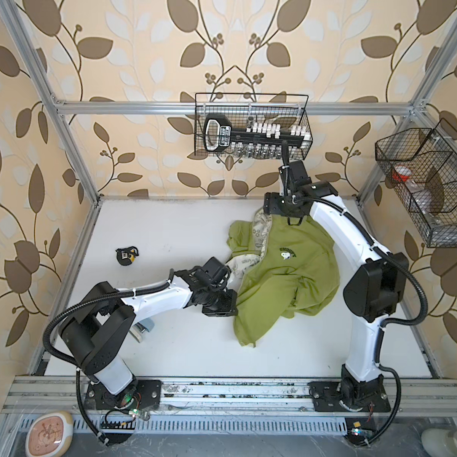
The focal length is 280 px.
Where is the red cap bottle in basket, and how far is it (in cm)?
(402, 174), 82.2 cm
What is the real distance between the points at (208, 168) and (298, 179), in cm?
50.9
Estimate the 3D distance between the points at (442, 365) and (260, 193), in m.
0.845
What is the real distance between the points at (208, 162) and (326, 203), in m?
0.618
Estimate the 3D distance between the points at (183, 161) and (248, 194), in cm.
33.2
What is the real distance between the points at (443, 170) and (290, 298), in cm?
56.7
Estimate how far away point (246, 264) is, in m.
0.972
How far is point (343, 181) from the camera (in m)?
1.205
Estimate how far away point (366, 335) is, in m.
0.580
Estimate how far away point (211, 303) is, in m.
0.743
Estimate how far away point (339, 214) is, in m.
0.596
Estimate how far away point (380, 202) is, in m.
1.163
